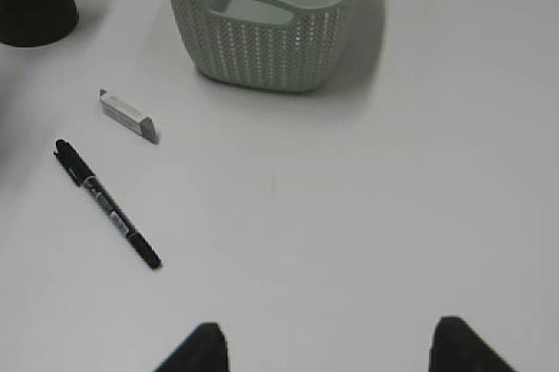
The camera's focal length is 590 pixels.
If only the right half of the picture were blacked out, would the eraser be mostly blacked out too? Return JSON.
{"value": "no"}
If arms enter from the left and right edges of the photo and the nearer arm always does the grasp, should the left arm take the eraser? Return JSON.
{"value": "yes"}
